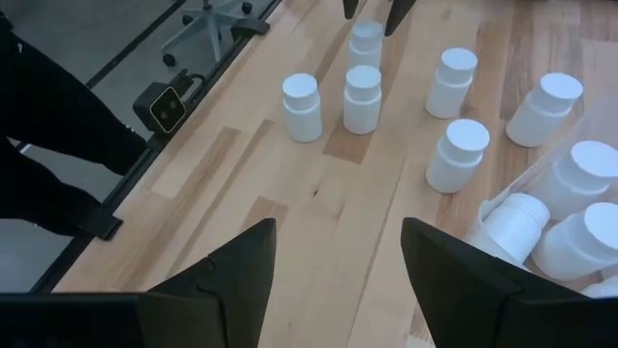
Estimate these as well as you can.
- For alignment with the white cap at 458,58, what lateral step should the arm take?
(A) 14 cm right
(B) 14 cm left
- (A) 14 cm right
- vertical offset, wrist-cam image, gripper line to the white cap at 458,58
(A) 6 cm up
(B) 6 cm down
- (A) 6 cm up
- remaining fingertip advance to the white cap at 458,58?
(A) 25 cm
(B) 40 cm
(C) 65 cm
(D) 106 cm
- (A) 25 cm
